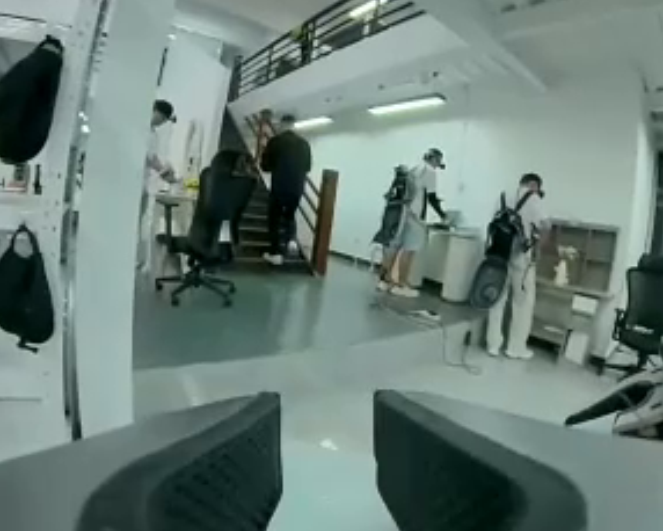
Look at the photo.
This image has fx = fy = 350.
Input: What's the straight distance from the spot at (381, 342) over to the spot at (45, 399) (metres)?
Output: 1.940m.
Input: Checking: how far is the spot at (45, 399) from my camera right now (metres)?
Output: 0.721m.
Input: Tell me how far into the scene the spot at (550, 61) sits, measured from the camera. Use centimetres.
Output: 279.2cm.
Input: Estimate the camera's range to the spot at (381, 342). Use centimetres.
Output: 234.2cm.
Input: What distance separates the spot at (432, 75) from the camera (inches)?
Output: 146.3in.
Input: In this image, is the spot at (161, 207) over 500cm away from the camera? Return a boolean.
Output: False
